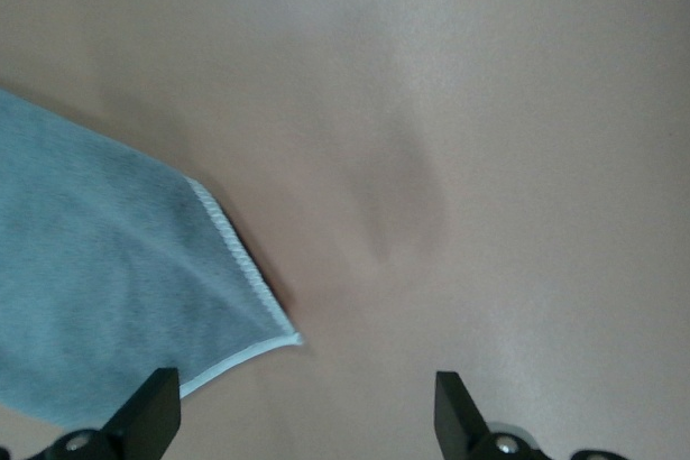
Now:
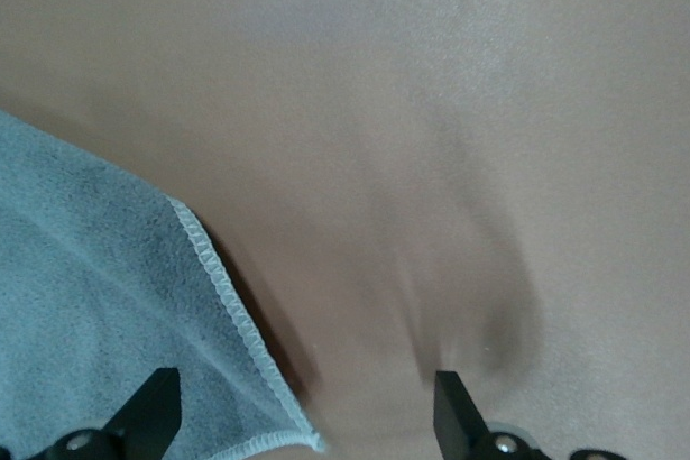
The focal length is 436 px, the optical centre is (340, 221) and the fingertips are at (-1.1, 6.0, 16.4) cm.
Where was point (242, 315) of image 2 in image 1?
[244, 257]
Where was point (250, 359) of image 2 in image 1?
[250, 286]
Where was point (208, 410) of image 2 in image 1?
[215, 330]
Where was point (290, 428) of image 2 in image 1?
[278, 334]
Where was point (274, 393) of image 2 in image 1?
[267, 308]
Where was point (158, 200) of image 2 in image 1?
[179, 178]
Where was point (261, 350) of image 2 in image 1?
[258, 280]
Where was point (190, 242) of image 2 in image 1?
[204, 208]
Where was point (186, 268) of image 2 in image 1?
[203, 226]
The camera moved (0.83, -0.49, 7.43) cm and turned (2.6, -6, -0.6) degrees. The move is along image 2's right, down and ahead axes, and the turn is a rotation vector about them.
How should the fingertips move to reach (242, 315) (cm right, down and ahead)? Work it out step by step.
Same point in image 1: (244, 257)
Lens distortion: small
Corrected for the turn = (244, 257) rotated by (-2.6, 6, 0.6) degrees = (290, 275)
Shift in x = 290 − 242 = 48 px
Pixels from centre = 290 − 340 = -50 px
Depth = (focal length × move right − pixels from centre × move ahead) ÷ shift = (436 × 0.83 − (-50) × 7.43) ÷ 48 = (361.88 − (-371.5)) ÷ 48 = 733.38 ÷ 48 = 15.3 cm
Right of the camera = (x − centre x) × depth ÷ focal length = (242 − 340) × 15.3 ÷ 436 = -3.4 cm
Down from the camera = (y − centre y) × depth ÷ focal length = (315 − 221) × 15.3 ÷ 436 = 3.3 cm
Offset = (right, down, depth) − fingertips = (-3.4, 3.3, 15.3) − (-1.1, 6.0, 16.4) = (-2.3, -2.7, -1.1) cm
Between the fingers? no
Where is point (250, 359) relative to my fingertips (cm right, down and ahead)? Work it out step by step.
Same point in image 1: (250, 286)
Lens distortion: small
Corrected for the turn = (250, 286) rotated by (-2.6, 6, 0.6) degrees = (295, 304)
Shift in y = 304 − 359 = -55 px
Pixels from centre = 304 − 221 = 83 px
Depth = (focal length × move down − pixels from centre × move ahead) ÷ shift = (436 × (-0.49) − 83 × 7.43) ÷ (-55) = (-213.64 − 616.69) ÷ (-55) = -830.33 ÷ (-55) = 15.1 cm
Right of the camera = (x − centre x) × depth ÷ focal length = (250 − 340) × 15.1 ÷ 436 = -3.1 cm
Down from the camera = (y − centre y) × depth ÷ focal length = (359 − 221) × 15.1 ÷ 436 = 4.8 cm
Offset = (right, down, depth) − fingertips = (-3.1, 4.8, 15.1) − (-1.1, 6.0, 16.4) = (-2.0, -1.2, -1.3) cm
Between the fingers? maybe
